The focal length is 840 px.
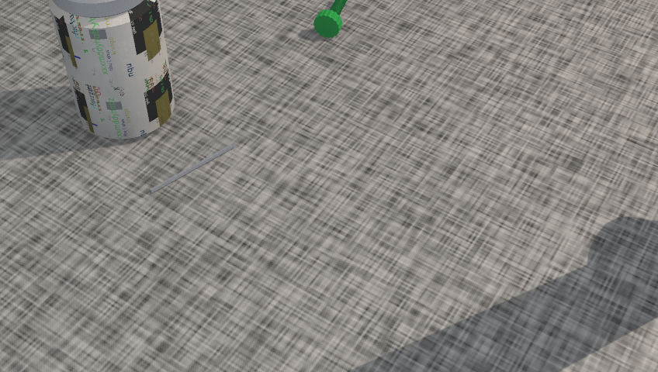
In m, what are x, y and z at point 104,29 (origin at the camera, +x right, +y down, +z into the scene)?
(-0.152, -0.106, 0.570)

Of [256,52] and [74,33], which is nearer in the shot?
[74,33]

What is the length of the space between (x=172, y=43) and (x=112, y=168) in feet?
0.51

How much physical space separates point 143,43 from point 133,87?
0.04 metres

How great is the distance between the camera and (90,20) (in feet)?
1.86

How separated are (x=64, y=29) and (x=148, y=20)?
0.186 feet

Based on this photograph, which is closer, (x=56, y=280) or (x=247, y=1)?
(x=56, y=280)

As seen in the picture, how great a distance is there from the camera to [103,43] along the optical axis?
0.58m

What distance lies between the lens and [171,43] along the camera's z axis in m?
0.74

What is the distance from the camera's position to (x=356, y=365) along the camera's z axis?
525 millimetres

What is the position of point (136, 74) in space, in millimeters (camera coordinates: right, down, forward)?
(-139, -81, 607)

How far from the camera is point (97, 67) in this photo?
594 mm

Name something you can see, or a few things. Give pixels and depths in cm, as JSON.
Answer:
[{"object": "bolt", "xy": [330, 20], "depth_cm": 73.0}]

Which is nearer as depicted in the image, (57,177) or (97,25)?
(97,25)

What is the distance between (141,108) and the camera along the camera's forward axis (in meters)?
0.63

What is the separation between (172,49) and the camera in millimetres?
730

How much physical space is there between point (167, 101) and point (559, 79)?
0.33 metres

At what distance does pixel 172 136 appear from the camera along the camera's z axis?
65.8cm
